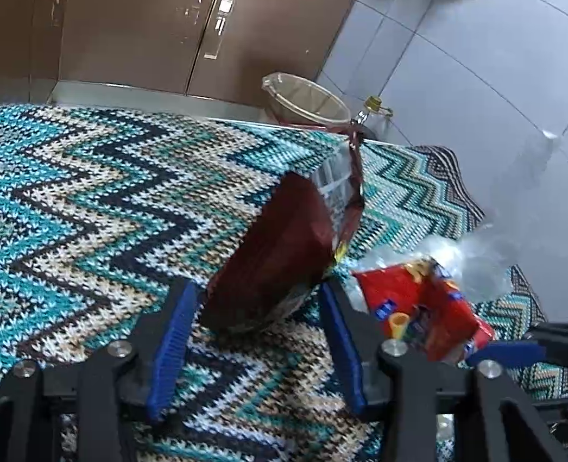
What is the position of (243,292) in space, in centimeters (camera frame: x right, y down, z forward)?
(-1.5, 2.3, 12.2)

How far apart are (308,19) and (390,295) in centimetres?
107.7

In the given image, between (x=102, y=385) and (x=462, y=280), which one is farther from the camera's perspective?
(x=462, y=280)

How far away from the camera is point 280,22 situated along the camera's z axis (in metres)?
0.929

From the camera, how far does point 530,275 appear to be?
633 mm

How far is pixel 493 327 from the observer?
9.81 inches

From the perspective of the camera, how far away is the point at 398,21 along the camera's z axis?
855 mm

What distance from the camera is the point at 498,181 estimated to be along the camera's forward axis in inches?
28.13

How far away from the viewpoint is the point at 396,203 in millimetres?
308

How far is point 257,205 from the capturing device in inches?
8.86

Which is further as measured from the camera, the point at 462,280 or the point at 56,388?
the point at 462,280

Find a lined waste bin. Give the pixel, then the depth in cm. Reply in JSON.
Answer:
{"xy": [306, 99], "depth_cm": 104.8}

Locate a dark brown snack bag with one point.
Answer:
(289,232)

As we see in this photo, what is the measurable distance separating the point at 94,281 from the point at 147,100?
1037 millimetres

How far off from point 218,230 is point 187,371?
0.087 meters

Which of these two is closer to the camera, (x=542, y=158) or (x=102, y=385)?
(x=102, y=385)

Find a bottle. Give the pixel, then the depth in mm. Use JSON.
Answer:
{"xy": [370, 108], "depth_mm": 986}

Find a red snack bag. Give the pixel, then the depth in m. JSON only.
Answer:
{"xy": [421, 309], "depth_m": 0.145}

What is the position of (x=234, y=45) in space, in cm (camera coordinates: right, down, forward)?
(-15.3, -59.8, 95.2)

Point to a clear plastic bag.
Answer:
[479, 260]

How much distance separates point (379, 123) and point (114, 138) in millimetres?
993

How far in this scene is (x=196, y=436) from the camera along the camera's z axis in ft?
0.387
